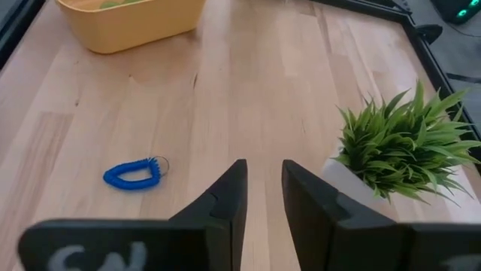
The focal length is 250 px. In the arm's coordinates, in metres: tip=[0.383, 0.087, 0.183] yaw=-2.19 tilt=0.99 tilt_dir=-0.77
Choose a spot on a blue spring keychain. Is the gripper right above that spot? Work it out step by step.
Blue spring keychain: at (149, 162)
Spot straight below the gripper: (209, 250)
Offset right in the picture ≈ -0.077 m
Offset up in the picture ≈ 0.084 m
Picture right, in the arm's axes = (cos(yaw), sin(yaw)) = (cos(-2.19), sin(-2.19)) = (-0.580, -0.814)
Picture up, in the arm's axes = (-sin(yaw), cos(yaw)) = (0.814, -0.580)
Move = offset right × picture right + offset up × picture up = -0.077 × (-0.580, -0.814) + 0.084 × (0.814, -0.580) = (0.113, 0.014) m
Goal = tip + move = (0.383, 0.087) + (0.113, 0.014) = (0.496, 0.101) m
Length of the move = √(0.113² + 0.014²) = 0.114 m
Lined up (within 0.02 m)? 0.114 ≥ 0.02, so no
